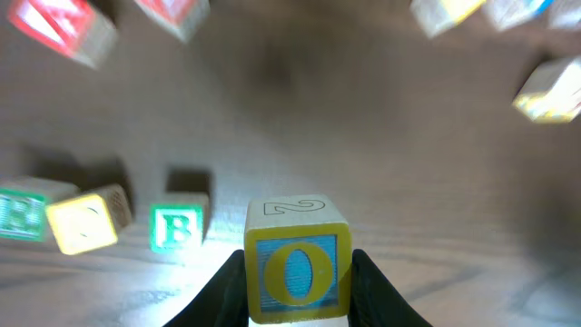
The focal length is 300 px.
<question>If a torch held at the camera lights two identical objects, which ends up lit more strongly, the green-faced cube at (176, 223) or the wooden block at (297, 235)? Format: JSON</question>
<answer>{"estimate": "the wooden block"}</answer>
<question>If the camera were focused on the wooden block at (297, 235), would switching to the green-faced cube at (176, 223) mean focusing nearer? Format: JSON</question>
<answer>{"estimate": "no"}</answer>
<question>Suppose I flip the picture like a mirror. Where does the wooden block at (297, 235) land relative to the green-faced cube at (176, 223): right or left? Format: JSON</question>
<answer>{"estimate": "left"}</answer>
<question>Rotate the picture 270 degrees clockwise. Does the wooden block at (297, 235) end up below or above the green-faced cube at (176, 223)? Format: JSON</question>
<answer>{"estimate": "above"}</answer>
